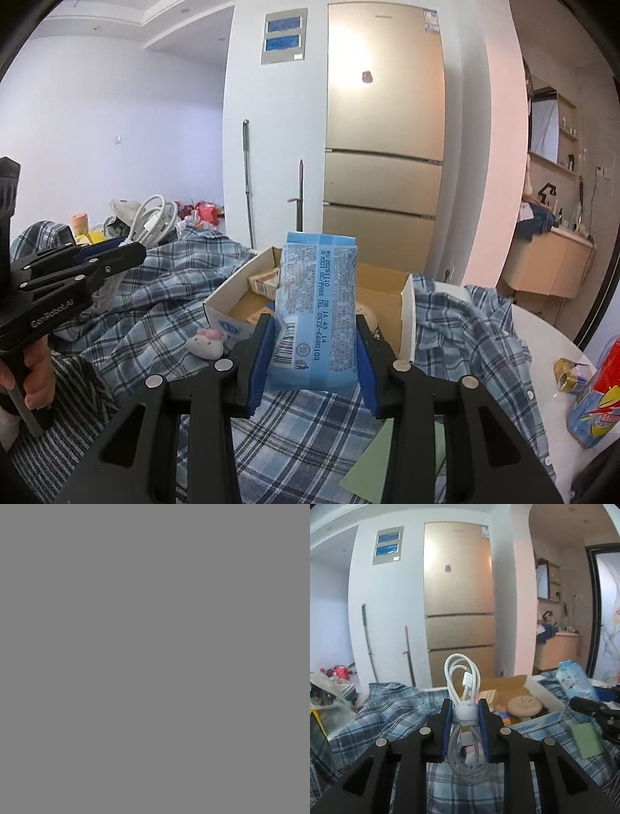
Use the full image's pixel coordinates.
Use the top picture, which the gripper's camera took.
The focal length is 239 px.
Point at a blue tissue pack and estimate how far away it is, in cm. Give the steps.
Location: (316, 303)
Edge pixels: (275, 311), (354, 313)
Size in pixels = √((354 − 275)² + (313 − 311)²) = 79 px
Physical size ≈ 3.7 cm
Depth = focal length × physical size / size in pixels = 239 × 3.7 / 79 = 11.2 cm
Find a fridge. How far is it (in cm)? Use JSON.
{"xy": [384, 136], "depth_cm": 87.2}
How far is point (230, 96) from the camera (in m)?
1.436
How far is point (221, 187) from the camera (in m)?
3.382
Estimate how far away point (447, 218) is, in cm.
139.1
